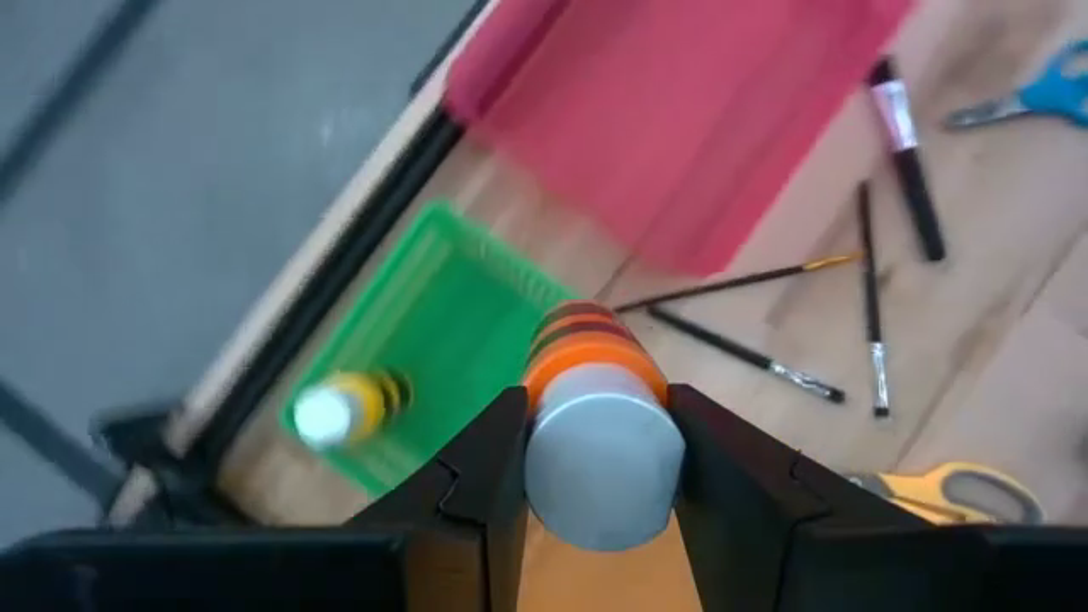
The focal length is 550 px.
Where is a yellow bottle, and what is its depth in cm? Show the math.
Location: (347, 410)
Edge pixels: (334, 373), (364, 441)
Size in pixels = sqrt((364 - 334)**2 + (441 - 373)**2) = 74 px
True size ~ 3.7 cm
Distance from the camera = focal length * true size / size in pixels = 550 * 3.7 / 74 = 27.5 cm
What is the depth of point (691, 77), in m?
0.363
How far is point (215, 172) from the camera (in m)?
1.259
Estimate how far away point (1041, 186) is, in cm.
35.1
